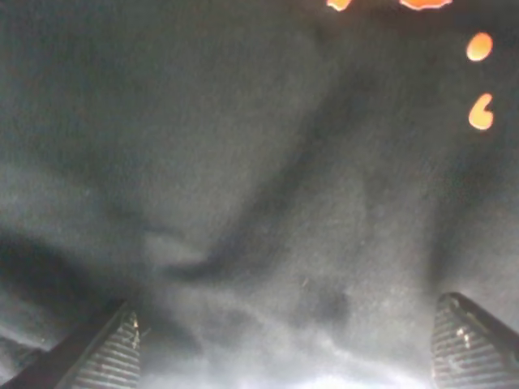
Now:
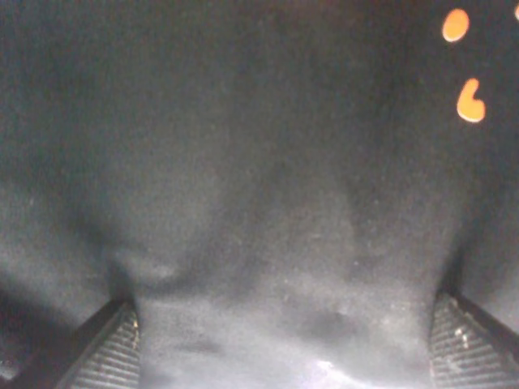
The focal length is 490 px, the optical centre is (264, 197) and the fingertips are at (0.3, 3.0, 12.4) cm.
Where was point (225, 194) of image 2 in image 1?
[256, 187]
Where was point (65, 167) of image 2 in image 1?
[118, 162]
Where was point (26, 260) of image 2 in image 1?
[80, 244]
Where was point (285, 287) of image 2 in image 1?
[305, 272]
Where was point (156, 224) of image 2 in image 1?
[194, 214]
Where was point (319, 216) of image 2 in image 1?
[337, 202]
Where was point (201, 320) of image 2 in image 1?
[226, 307]
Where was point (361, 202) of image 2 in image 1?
[374, 189]
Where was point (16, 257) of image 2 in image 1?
[71, 241]
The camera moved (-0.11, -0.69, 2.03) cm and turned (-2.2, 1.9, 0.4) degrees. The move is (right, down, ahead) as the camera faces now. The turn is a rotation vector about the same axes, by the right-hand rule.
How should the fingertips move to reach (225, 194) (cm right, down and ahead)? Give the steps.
Match in image 1: (256, 187)
Lens distortion: small
Corrected for the turn = (256, 187) rotated by (2.2, -1.9, -0.4) degrees = (240, 168)
Parallax in y = 168 - 194 = -26 px
Pixels from centre = 168 - 197 = -29 px
Depth = (focal length * move down - pixels from centre * move ahead) / parallax = (490 * (-0.69) - (-29) * 2.03) / (-26) = (-338.1 - (-58.87)) / (-26) = -279.23 / (-26) = 10.7 cm
Right of the camera = (x - centre x) * depth / focal length = (225 - 264) * 10.7 / 490 = -0.9 cm
Down from the camera = (y - centre y) * depth / focal length = (194 - 197) * 10.7 / 490 = -0.1 cm
From the fingertips = (right, down, depth) - fingertips = (-0.9, -0.1, 10.7) - (0.3, 3.0, 12.4) = (-1.2, -3.1, -1.7) cm
Is that point where the fingertips would close? no
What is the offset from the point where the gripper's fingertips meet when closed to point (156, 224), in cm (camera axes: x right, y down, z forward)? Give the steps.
Match in image 1: (194, 214)
Lens distortion: small
Corrected for the turn = (194, 214) rotated by (2.2, -1.9, -0.4) degrees = (177, 196)
Parallax in y = 196 - 224 = -28 px
Pixels from centre = 196 - 197 = -1 px
Depth = (focal length * move down - pixels from centre * move ahead) / parallax = (490 * (-0.69) - (-1) * 2.03) / (-28) = (-338.1 - (-2.03)) / (-28) = -336.07 / (-28) = 12.0 cm
Right of the camera = (x - centre x) * depth / focal length = (156 - 264) * 12.0 / 490 = -2.6 cm
Down from the camera = (y - centre y) * depth / focal length = (224 - 197) * 12.0 / 490 = 0.7 cm
From the fingertips = (right, down, depth) - fingertips = (-2.6, 0.7, 12.0) - (0.3, 3.0, 12.4) = (-2.9, -2.3, -0.4) cm
Is that point where the fingertips would close? no
